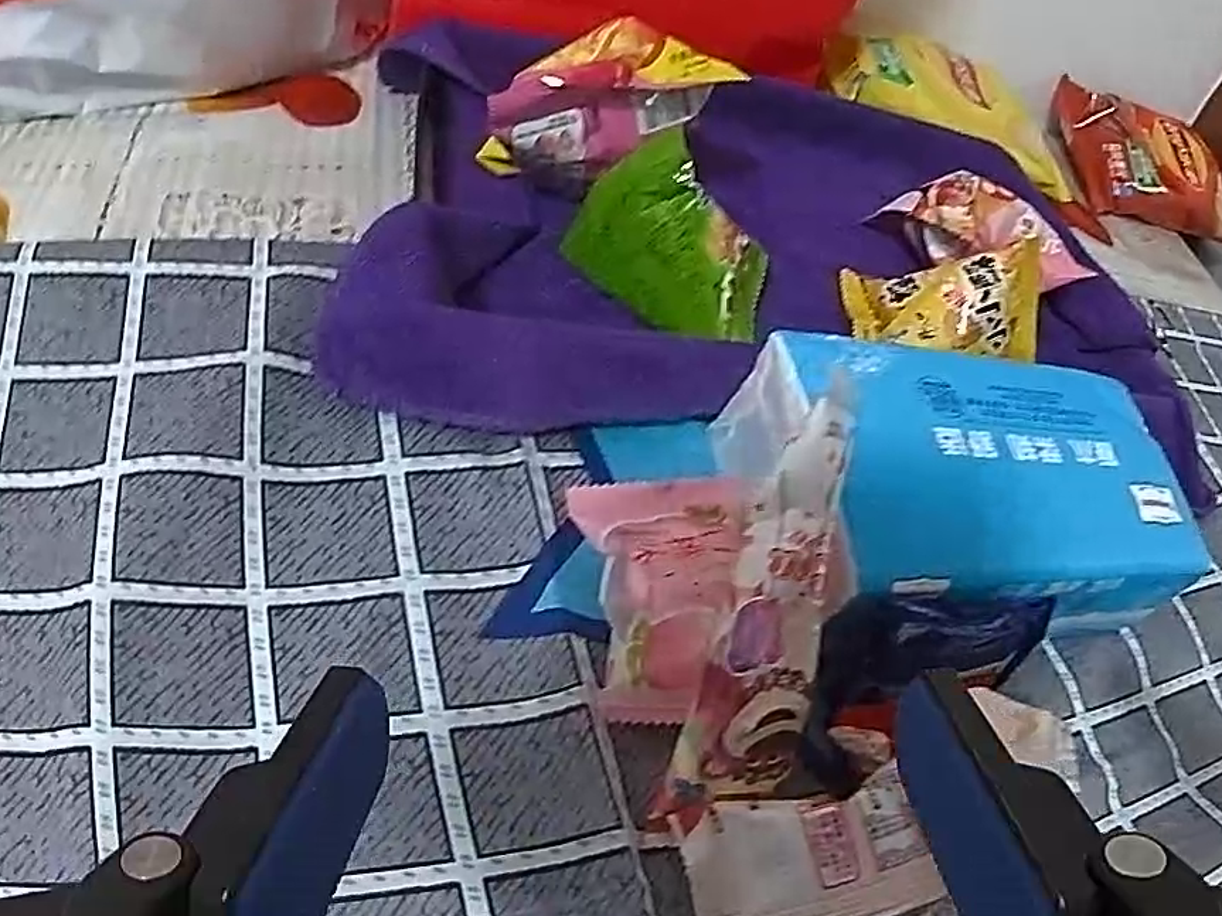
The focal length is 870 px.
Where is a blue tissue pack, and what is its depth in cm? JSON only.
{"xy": [991, 477], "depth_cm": 23.6}
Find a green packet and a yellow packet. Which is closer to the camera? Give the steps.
Green packet: at (653, 241), depth ≈ 28.8 cm
Yellow packet: at (967, 306), depth ≈ 32.1 cm
Comparison: 28.8 < 32.1
Closer: green packet
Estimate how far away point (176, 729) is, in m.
0.18
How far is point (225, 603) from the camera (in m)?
0.21
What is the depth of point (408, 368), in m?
0.25
